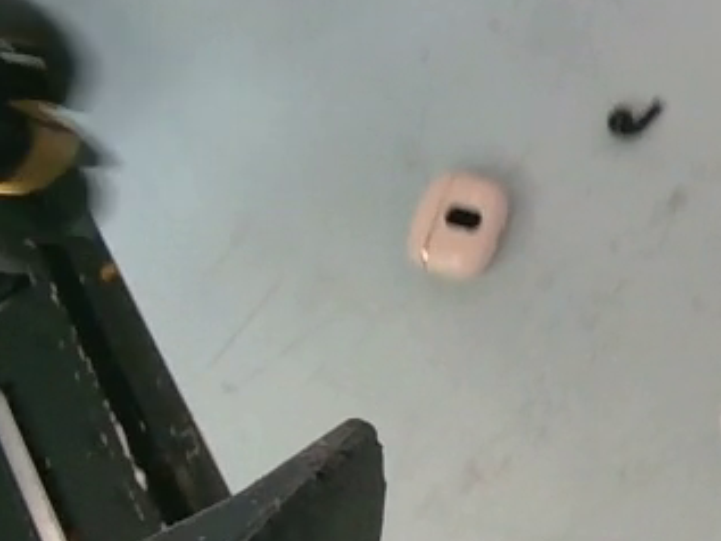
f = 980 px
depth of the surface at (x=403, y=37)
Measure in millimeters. I'd say 571 millimeters.
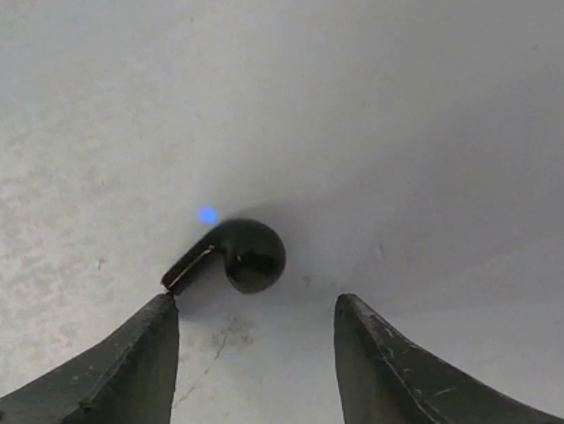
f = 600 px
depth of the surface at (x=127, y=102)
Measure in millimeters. I'd say 132 millimeters.
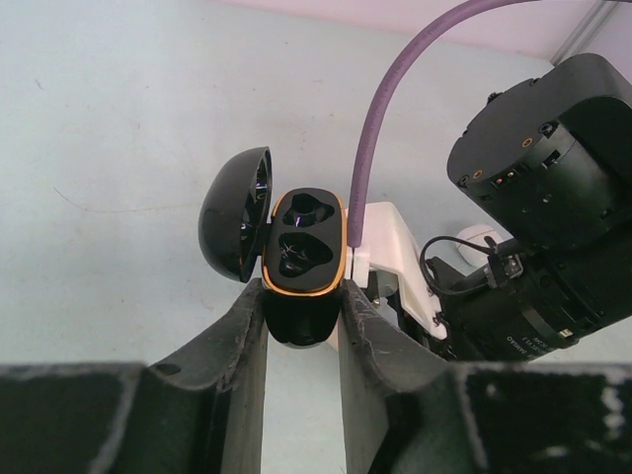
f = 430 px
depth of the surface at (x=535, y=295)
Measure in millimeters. I'd say 203 millimeters.
